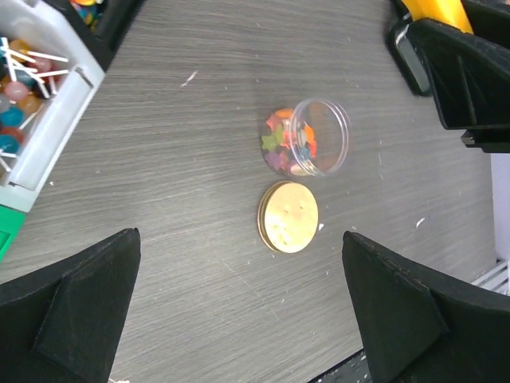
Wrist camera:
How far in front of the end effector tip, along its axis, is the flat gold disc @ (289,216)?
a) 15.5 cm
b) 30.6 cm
a
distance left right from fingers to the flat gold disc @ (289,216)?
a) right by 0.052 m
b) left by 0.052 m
a
